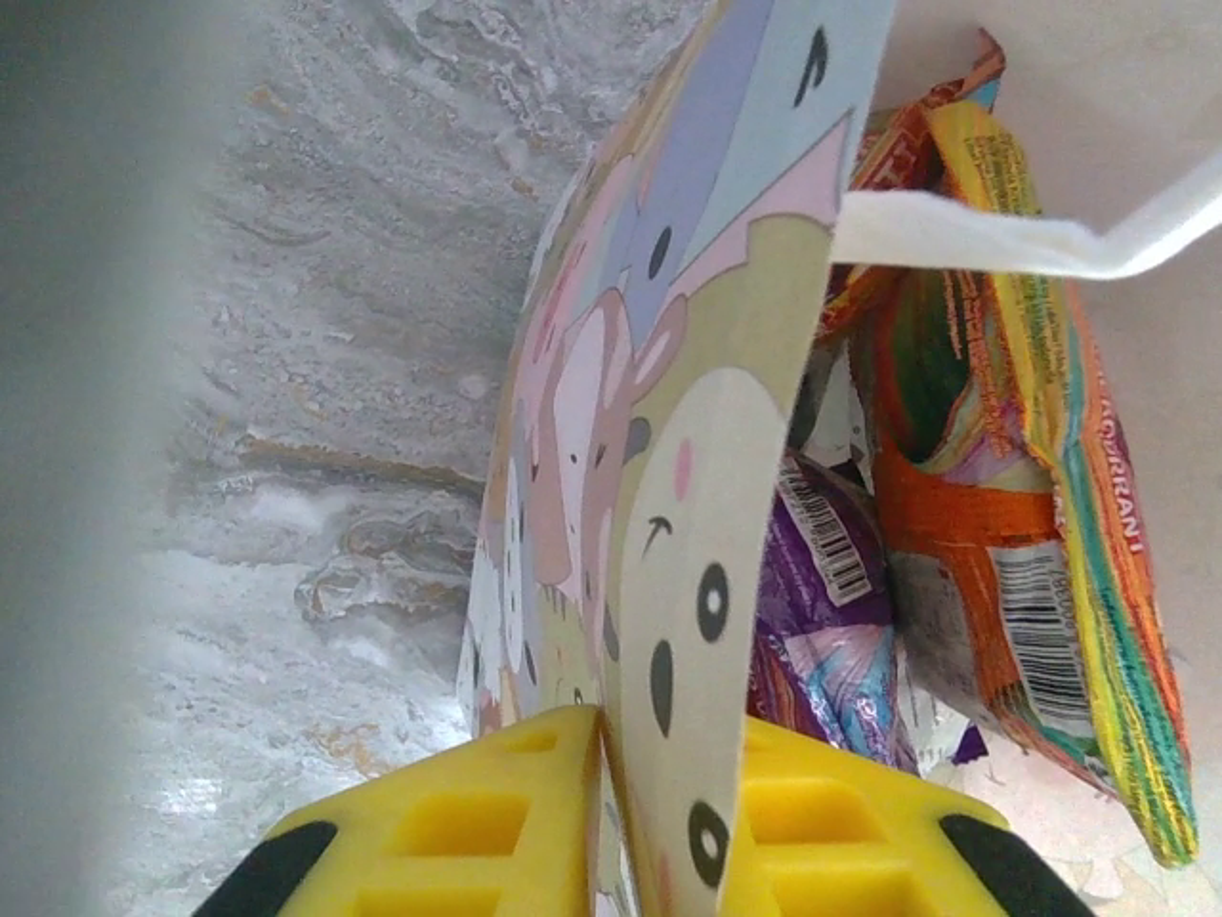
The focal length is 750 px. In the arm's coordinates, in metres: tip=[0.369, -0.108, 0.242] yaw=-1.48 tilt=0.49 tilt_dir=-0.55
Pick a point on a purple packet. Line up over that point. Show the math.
Purple packet: at (831, 631)
Where the gripper would land: (579, 671)
Error right in the picture ≈ 0.063 m
Error up in the picture ≈ -0.007 m (measured in the arm's xy plane; from this camera angle, the point appears above the landing spot)
Picture right, in the arm's axes = (cos(yaw), sin(yaw)) = (cos(-1.48), sin(-1.48)) = (0.091, -0.996)
Picture up, in the arm's axes = (-sin(yaw), cos(yaw)) = (0.996, 0.091)
Move = error right * picture right + error up * picture up = 0.063 * (0.091, -0.996) + (-0.007) * (0.996, 0.091) = (-0.001, -0.063) m
New position = tip + move = (0.369, -0.108) + (-0.001, -0.063) = (0.368, -0.171) m
Length of the move = sqrt((-0.001)^2 + (-0.063)^2) = 0.063 m
Lined up before moving (within 0.02 m)? 0.063 >= 0.02, so no
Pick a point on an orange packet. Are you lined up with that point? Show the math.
Orange packet: at (993, 574)
Where the gripper would land: (579, 671)
Error right in the picture ≈ 0.086 m
Error up in the picture ≈ 0.008 m
Picture right, in the arm's axes = (cos(yaw), sin(yaw)) = (cos(-1.48), sin(-1.48)) = (0.091, -0.996)
Picture up, in the arm's axes = (-sin(yaw), cos(yaw)) = (0.996, 0.091)
Move = error right * picture right + error up * picture up = 0.086 * (0.091, -0.996) + 0.008 * (0.996, 0.091) = (0.016, -0.085) m
New position = tip + move = (0.369, -0.108) + (0.016, -0.085) = (0.385, -0.193) m
Length of the move = sqrt(0.016^2 + (-0.085)^2) = 0.086 m
Lined up (within 0.02 m)? 0.086 >= 0.02, so no
